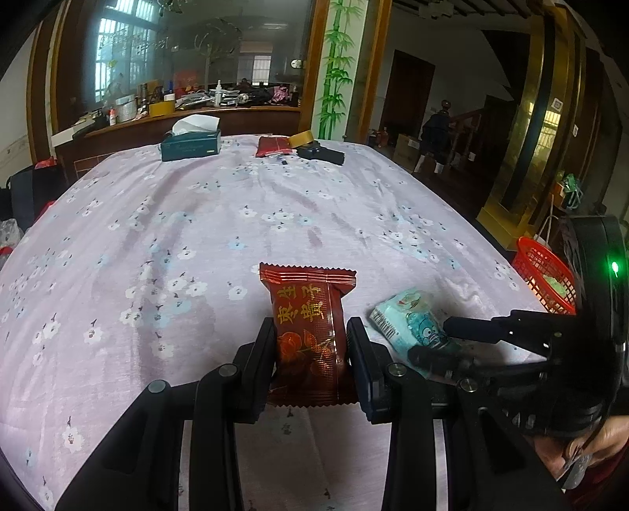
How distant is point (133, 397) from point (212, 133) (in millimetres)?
542

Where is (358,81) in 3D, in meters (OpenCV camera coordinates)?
(0.199, -0.788, 0.835)

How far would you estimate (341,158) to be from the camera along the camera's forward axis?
20.90 inches

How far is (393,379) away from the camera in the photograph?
0.071 meters

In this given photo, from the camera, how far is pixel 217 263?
0.236 metres

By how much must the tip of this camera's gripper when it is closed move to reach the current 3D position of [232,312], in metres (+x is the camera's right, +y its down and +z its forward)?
(-0.068, 0.008, 0.064)

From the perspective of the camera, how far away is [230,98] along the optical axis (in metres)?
0.707

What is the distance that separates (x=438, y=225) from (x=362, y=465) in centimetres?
36.1

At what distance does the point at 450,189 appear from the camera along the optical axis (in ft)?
7.846

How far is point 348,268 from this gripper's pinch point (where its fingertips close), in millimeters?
132

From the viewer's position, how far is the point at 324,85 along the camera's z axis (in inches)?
33.70

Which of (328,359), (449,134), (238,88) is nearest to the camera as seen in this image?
(328,359)

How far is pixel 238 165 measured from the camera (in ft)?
1.489

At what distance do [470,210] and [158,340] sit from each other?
258.6cm

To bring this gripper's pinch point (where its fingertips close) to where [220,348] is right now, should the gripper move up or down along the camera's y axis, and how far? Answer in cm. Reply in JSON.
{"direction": "down", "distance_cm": 3.1}

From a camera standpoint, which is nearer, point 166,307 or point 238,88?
point 166,307

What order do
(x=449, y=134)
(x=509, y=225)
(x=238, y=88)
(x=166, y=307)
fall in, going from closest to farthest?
(x=166, y=307), (x=238, y=88), (x=509, y=225), (x=449, y=134)

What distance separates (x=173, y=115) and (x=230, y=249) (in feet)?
2.505

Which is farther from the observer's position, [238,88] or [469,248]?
[238,88]

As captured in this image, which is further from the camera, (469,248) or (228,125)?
(228,125)

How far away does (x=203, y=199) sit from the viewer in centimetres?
33.0

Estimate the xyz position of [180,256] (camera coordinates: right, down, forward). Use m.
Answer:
(-0.144, -0.005, 0.235)

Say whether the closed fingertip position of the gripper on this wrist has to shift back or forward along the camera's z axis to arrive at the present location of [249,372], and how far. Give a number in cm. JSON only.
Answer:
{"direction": "back", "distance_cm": 5.4}

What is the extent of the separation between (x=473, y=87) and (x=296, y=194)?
5389 millimetres

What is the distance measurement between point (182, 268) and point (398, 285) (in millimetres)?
225

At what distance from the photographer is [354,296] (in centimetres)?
22.5

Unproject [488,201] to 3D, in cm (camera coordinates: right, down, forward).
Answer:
(152.4, -51.9, 165.3)
